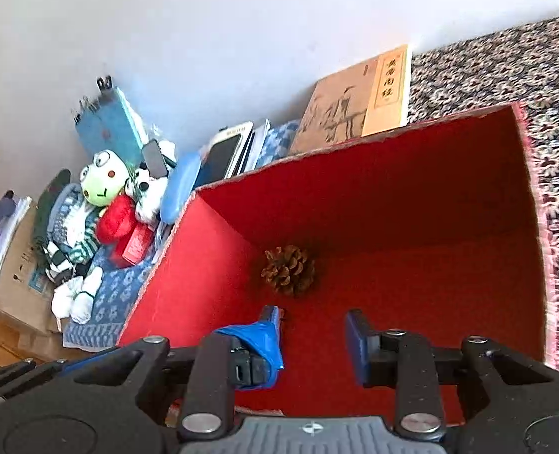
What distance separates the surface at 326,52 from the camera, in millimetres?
581 mm

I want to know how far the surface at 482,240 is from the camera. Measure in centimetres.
27.1 cm

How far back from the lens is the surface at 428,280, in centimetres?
28.2 cm

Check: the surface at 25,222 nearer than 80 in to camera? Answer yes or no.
yes

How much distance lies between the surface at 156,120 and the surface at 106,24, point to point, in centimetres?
26.3 cm

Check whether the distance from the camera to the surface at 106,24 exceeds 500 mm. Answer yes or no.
yes

